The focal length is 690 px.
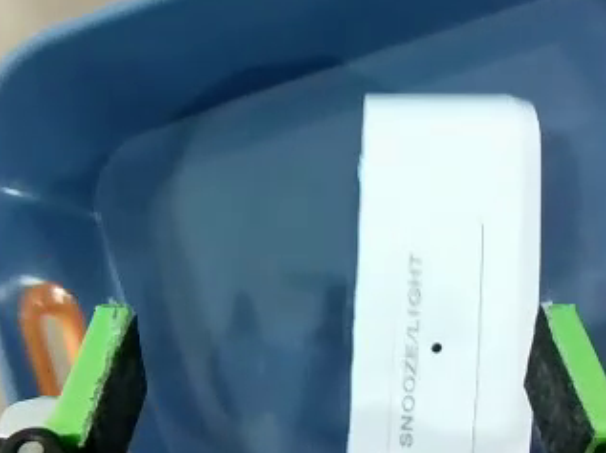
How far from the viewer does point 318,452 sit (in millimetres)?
245

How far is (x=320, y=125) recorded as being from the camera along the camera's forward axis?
25.3cm

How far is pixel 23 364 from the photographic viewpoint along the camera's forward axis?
0.171 m

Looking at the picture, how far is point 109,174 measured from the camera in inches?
9.97

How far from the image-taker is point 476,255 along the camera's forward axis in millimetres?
169

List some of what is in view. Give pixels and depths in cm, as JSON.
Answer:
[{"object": "white rounded-corner plastic digital clock", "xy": [444, 327], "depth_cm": 16.8}, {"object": "blue-grey rectangular plastic basket", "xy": [43, 86], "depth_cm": 18.5}]

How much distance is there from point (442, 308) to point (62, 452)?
0.102m

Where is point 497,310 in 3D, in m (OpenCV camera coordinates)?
(0.048, 0.022, 0.168)

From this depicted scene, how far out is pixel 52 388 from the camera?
178 millimetres

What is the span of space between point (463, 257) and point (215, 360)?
0.375 feet

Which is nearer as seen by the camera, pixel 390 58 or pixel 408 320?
pixel 408 320

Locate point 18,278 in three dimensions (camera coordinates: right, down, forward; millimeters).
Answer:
(-79, 16, 182)

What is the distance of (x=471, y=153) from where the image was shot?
17.4 cm

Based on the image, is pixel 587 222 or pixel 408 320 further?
pixel 587 222

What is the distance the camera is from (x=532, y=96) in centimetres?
24.9

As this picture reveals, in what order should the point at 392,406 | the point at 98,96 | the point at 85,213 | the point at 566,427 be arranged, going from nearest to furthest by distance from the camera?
the point at 566,427, the point at 392,406, the point at 98,96, the point at 85,213

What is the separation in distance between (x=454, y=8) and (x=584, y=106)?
0.210 ft

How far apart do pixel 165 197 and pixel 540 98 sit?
0.146 m
